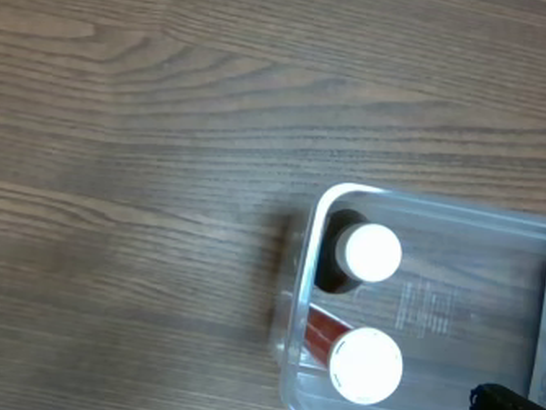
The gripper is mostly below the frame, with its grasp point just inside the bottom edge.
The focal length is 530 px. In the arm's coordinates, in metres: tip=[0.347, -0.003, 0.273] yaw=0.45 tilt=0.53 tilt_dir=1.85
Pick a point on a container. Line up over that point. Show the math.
Container: at (455, 306)
Going straight down, the gripper lands at: (171, 287)
Offset right in the image ≈ 0.210 m
Offset up in the image ≈ -0.014 m
Image right, in the arm's axes = (cos(yaw), sin(yaw)) = (cos(0.45), sin(0.45)) = (0.900, 0.435)
Image up, in the arm's axes = (-sin(yaw), cos(yaw)) = (-0.435, 0.900)
Move = offset right × image right + offset up × image up = 0.210 × (0.900, 0.435) + (-0.014) × (-0.435, 0.900) = (0.195, 0.079) m
Goal = tip + move = (0.347, -0.003) + (0.195, 0.079) = (0.542, 0.076) m
Length of the move = √(0.195² + 0.079²) = 0.210 m
Lined up already (within 0.02 m)? 0.210 ≥ 0.02, so no
